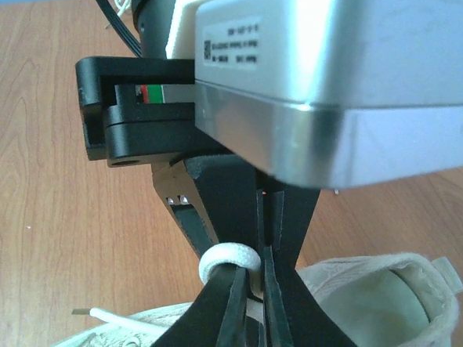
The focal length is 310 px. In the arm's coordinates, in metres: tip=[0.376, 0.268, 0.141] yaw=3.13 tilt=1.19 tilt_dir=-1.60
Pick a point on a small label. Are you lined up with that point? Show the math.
Small label: pixel (230, 41)
Spot straight below the gripper: (254, 267)
Error right in the picture: about -0.007 m
Error up in the picture: about 0.006 m
Picture right, in the arm's axes = (cos(yaw), sin(yaw)) = (cos(3.13), sin(3.13)) = (-1.000, 0.012)
Picture up, in the arm's axes = (-sin(yaw), cos(yaw)) = (-0.012, -1.000)
Move = error right * picture right + error up * picture up = -0.007 * (-1.000, 0.012) + 0.006 * (-0.012, -1.000) = (0.007, -0.006) m
Target = tip + move = (0.376, 0.268) + (0.007, -0.006) = (0.383, 0.262) m
Length of the move = sqrt(0.007^2 + (-0.006)^2) = 0.009 m
Lined up (within 0.02 m)? 0.009 < 0.02, so yes
